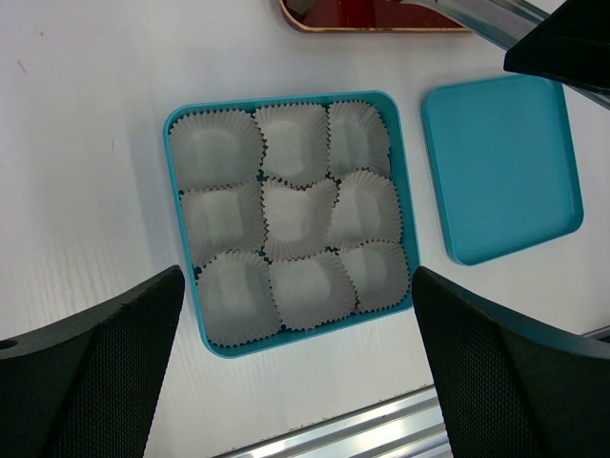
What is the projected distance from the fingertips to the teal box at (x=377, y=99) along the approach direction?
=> 0.199 m
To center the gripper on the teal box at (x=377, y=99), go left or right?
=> right
